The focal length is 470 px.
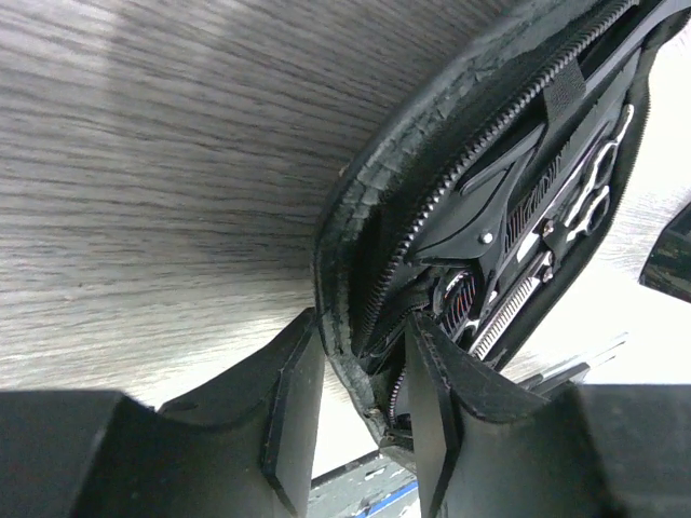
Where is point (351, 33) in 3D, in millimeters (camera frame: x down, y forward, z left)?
(-57, 118, -2)

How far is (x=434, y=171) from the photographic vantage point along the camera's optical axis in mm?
121

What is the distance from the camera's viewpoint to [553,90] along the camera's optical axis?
0.125 metres

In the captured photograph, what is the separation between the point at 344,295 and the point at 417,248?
25 millimetres

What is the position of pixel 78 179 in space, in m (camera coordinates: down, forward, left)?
(-0.016, 0.096, 0.053)

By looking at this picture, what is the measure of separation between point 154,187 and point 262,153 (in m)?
0.028

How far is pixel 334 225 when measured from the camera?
12.6 cm

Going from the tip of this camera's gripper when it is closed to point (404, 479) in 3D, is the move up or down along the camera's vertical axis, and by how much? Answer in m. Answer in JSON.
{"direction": "down", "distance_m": 0.140}

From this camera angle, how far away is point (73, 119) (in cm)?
9.0

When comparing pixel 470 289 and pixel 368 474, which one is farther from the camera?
pixel 368 474

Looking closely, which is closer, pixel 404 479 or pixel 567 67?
pixel 567 67

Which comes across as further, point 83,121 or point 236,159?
point 236,159

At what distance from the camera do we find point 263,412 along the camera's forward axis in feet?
0.227

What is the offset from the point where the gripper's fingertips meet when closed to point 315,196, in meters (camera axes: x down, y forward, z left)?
(-0.037, -0.010, 0.014)

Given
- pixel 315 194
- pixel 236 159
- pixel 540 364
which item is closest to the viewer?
pixel 236 159

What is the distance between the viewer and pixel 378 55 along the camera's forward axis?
12.6cm

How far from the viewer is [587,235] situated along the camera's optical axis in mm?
209

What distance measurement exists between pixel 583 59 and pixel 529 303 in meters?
0.107

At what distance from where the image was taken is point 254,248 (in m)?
0.134

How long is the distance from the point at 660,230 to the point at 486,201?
449mm

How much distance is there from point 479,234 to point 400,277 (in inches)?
1.26

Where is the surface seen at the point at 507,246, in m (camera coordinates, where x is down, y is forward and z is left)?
(-0.004, 0.164, -0.058)

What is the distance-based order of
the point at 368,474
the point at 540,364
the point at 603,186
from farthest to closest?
the point at 540,364 > the point at 368,474 > the point at 603,186

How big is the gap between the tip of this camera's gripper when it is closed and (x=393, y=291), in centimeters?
1.6

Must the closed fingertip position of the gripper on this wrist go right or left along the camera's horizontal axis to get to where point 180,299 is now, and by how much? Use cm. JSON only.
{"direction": "left", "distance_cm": 4.9}

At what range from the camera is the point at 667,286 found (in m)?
0.511

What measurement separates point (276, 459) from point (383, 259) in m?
0.071
